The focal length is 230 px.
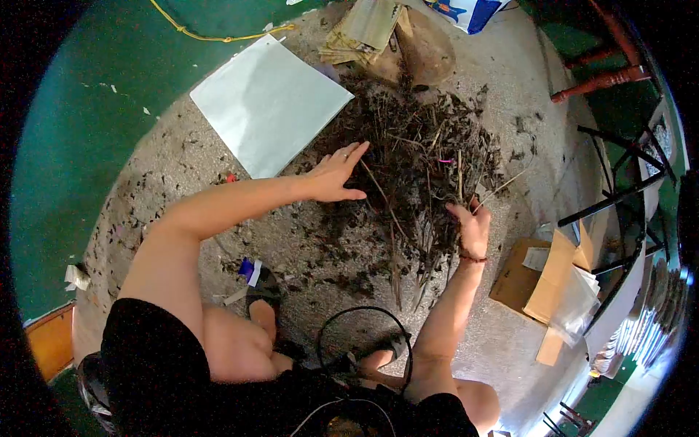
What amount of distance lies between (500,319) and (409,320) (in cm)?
40.5

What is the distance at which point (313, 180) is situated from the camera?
0.361 metres

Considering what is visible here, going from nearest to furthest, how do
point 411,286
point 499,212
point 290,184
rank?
point 290,184
point 411,286
point 499,212

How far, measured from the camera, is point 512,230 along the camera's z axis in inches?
25.68

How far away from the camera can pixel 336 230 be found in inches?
21.45

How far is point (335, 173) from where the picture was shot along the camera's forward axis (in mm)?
382

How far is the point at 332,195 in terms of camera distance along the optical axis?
38.2cm

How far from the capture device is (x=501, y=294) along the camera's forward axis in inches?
25.78

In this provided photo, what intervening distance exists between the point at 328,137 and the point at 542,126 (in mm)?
926

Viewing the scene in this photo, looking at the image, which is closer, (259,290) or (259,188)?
(259,188)

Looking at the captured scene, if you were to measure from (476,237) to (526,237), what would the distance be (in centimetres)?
57.7

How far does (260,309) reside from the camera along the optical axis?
49.3cm

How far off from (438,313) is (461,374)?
0.590m

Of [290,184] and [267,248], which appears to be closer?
[290,184]

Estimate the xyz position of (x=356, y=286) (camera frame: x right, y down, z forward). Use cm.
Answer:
(0.6, 15.4, 56.2)

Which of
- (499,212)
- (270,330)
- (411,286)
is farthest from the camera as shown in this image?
(499,212)

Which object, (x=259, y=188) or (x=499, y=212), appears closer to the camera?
(x=259, y=188)

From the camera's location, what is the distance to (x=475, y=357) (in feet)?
2.179

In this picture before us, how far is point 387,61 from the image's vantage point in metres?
0.487

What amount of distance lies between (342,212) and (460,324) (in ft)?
1.195

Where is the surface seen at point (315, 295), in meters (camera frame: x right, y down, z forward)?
(-0.097, 0.176, 0.550)

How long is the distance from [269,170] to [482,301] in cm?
75.3

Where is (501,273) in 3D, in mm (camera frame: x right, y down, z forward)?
(512, 162, 646)
